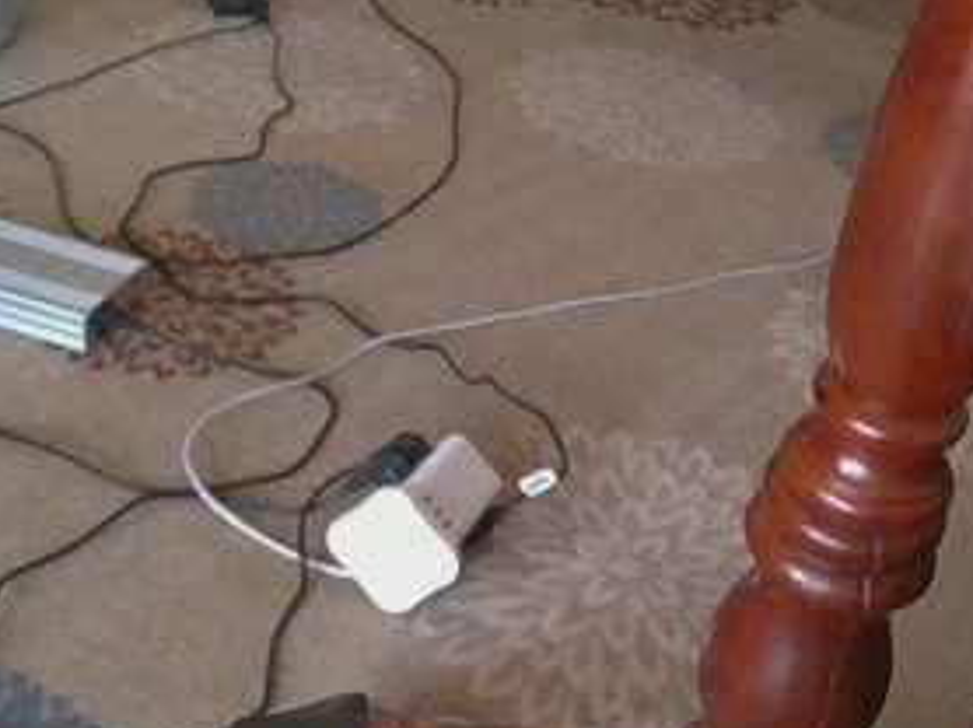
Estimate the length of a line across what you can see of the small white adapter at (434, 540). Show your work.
True size ≈ 9.6 cm
Edges: (394, 488), (460, 573)
Apparent size = √((460 - 394)² + (573 - 488)²) = 108 px
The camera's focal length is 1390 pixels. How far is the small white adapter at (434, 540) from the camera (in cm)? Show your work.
Depth = focal length · true size / apparent size = 1390 · 9.6 / 108 = 123.6 cm
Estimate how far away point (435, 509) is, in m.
1.240
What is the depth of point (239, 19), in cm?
223.3
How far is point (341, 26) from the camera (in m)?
2.284
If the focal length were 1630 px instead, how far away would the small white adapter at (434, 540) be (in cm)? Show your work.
Depth = focal length · true size / apparent size = 1630 · 9.6 / 108 = 144.9 cm
